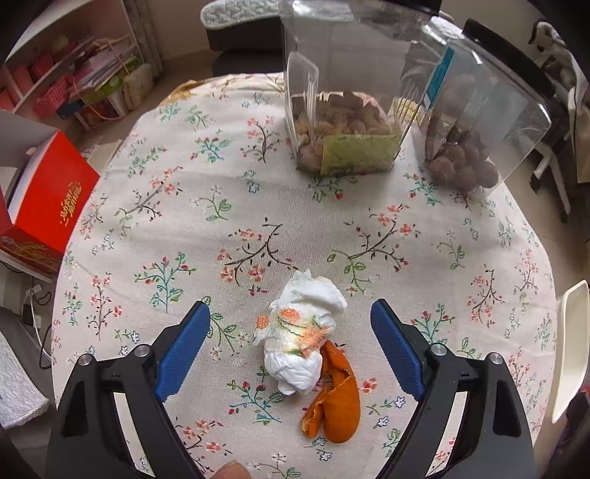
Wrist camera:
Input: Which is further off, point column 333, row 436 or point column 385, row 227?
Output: point column 385, row 227
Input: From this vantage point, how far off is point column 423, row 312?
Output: approx. 14 cm
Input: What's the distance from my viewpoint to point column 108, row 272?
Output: approx. 15 cm
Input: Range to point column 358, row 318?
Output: approx. 14 cm
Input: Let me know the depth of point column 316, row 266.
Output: approx. 15 cm
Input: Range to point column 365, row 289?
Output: approx. 15 cm
